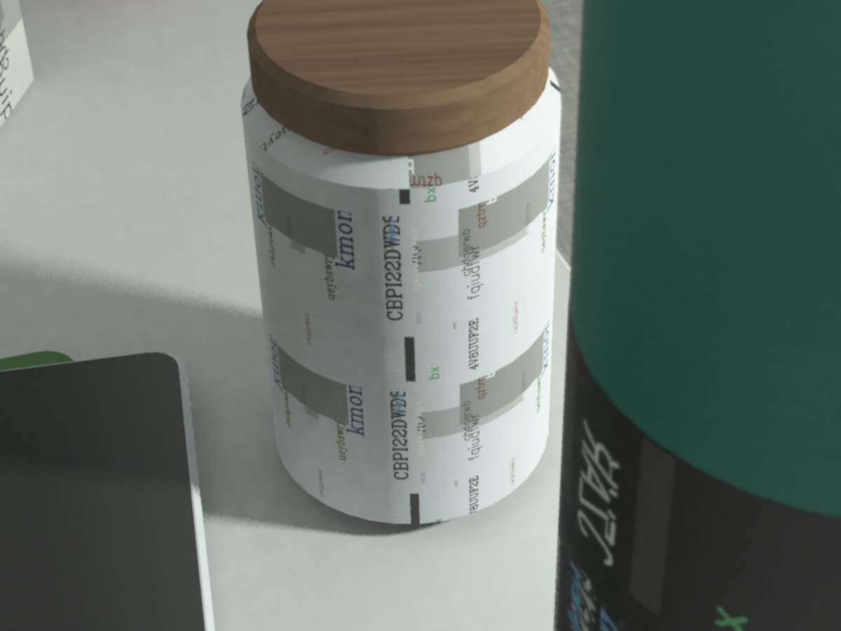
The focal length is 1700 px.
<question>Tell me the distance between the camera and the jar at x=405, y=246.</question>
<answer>14.4 inches</answer>
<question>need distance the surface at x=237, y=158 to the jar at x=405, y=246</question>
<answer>8.0 inches</answer>
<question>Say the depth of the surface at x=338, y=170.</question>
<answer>14.1 inches</answer>
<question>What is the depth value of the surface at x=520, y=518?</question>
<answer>17.0 inches</answer>
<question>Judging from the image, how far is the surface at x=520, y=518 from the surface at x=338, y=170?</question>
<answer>4.6 inches</answer>
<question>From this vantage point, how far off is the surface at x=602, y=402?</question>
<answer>9.5 inches</answer>
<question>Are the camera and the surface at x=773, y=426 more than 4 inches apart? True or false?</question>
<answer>true</answer>
